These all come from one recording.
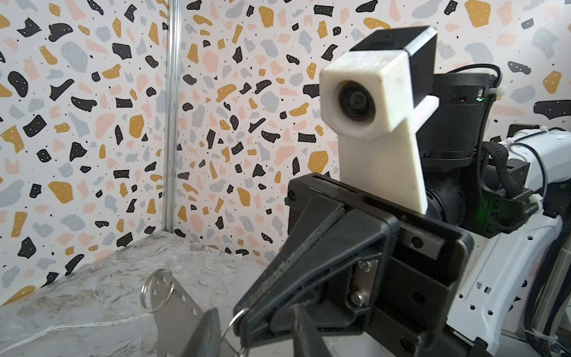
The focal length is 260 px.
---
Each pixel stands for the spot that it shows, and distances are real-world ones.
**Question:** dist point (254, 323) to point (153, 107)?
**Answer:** 32.2 in.

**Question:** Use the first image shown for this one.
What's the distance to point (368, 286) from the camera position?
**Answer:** 5.5 in.

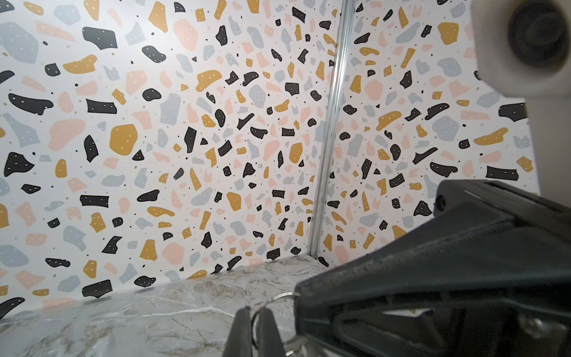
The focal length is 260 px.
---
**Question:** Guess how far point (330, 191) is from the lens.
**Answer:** 36.6 in.

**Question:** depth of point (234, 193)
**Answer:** 28.9 in.

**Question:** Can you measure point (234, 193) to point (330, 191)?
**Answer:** 14.1 in.

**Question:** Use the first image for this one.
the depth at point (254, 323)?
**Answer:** 4.2 in.

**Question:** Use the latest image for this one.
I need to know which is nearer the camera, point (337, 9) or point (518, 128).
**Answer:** Point (518, 128).

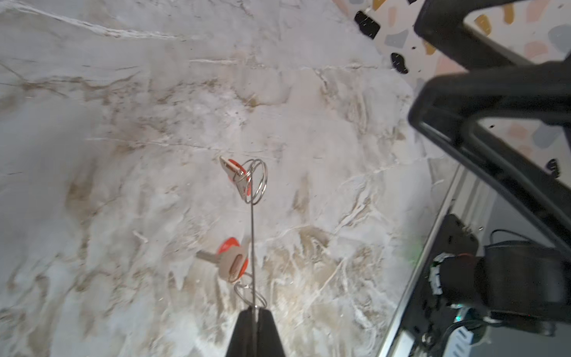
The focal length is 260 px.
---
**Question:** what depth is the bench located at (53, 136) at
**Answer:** 9.8 in.

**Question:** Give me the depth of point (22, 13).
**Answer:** 10.4 in.

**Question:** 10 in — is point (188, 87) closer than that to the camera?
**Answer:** Nope.

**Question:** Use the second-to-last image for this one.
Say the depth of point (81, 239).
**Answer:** 20.1 in.

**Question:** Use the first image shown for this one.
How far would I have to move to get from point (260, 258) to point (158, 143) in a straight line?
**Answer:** 19.0 in.

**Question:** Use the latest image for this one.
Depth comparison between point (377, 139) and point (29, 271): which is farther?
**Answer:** Point (377, 139).

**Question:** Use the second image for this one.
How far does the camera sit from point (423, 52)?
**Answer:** 28.6 in.

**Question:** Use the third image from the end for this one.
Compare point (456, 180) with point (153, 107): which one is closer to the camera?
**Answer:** Point (456, 180).

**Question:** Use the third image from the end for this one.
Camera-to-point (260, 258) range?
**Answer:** 32.4 in.

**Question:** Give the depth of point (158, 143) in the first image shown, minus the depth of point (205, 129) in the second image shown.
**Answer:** 6.5 in.

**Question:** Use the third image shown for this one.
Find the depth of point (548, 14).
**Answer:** 16.7 in.

